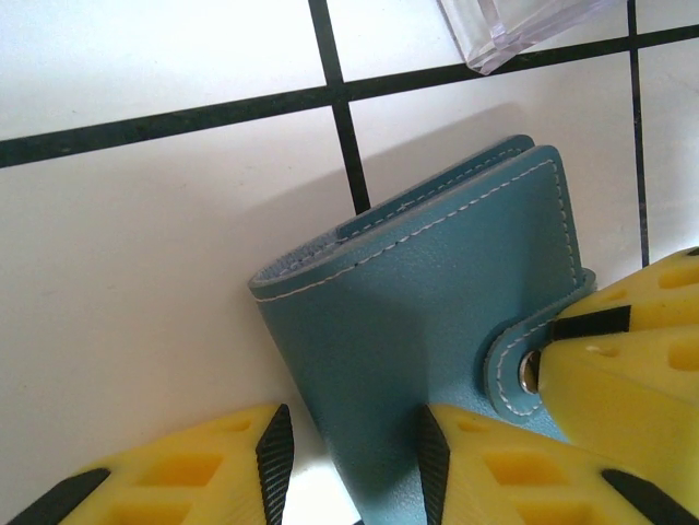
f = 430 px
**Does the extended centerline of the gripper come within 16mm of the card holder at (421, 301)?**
Nope.

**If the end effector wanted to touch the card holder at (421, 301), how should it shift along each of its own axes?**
Right 13mm, up 28mm and forward 5mm.

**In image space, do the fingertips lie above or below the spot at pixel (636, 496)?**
Above.

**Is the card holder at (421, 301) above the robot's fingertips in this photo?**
Yep.

